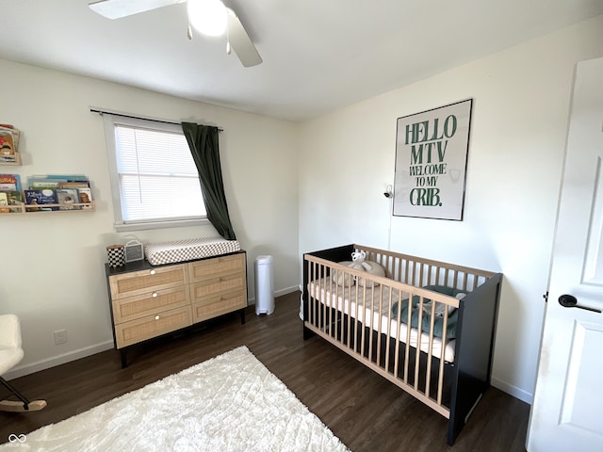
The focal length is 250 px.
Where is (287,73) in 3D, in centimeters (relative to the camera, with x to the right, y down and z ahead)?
(-11, -125, 205)

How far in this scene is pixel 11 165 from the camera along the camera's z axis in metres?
1.85

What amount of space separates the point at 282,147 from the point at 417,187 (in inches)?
75.6

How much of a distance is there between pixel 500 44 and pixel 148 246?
10.7 ft

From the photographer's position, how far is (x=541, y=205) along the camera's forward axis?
1637 mm

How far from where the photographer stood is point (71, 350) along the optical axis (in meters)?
2.21

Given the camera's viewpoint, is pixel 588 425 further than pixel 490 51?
No

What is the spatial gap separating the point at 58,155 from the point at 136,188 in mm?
584

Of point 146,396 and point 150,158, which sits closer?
point 146,396

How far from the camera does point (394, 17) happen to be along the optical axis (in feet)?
4.58

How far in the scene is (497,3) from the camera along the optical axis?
130cm

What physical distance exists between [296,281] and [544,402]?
2833 mm

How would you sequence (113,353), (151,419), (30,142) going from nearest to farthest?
(151,419) → (30,142) → (113,353)

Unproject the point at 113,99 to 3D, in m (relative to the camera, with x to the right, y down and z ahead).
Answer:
(-1.70, -1.15, 2.24)

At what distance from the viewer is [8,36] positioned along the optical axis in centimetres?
153

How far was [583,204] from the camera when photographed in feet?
3.78

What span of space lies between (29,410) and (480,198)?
3533 mm

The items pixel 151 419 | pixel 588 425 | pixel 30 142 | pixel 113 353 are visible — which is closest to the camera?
pixel 588 425

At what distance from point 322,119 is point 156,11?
216 centimetres

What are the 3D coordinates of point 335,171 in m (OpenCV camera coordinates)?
(0.43, -0.68, 3.10)

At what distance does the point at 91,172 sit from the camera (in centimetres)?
220

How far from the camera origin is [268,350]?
7.66 feet

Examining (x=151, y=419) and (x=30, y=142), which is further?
(x=30, y=142)
